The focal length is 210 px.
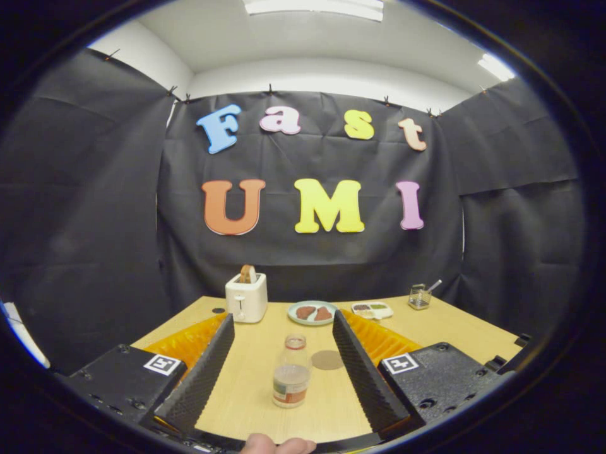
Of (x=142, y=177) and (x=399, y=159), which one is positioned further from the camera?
(x=399, y=159)

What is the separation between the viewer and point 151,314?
2.477ft

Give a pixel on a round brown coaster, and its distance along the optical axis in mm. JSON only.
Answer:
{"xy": [327, 360], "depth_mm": 399}

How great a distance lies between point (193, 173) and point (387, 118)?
1.26 m

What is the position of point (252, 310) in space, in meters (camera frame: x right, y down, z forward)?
(-0.163, 0.317, 0.617)

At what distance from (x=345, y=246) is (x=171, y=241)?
2.936ft

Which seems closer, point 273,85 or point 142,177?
point 142,177

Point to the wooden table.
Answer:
(251,403)

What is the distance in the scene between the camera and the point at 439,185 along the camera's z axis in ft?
3.54

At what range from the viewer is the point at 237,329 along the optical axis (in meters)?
0.57

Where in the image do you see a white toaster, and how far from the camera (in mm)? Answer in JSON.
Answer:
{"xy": [246, 297], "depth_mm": 619}

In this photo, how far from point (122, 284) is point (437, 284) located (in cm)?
137.7

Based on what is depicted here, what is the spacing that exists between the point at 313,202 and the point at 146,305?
41.28 inches

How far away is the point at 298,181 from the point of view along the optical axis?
101.0 cm

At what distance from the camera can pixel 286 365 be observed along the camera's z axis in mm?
252

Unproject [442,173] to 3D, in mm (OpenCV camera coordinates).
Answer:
(921, -410, 1090)

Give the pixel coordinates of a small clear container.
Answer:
[419,297]

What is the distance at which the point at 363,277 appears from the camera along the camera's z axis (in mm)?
978

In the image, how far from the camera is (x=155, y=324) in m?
0.76

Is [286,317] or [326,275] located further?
[326,275]

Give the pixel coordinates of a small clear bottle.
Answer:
(291, 371)

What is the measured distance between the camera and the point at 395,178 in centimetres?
105.9

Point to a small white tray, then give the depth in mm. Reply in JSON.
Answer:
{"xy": [372, 309], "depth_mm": 701}
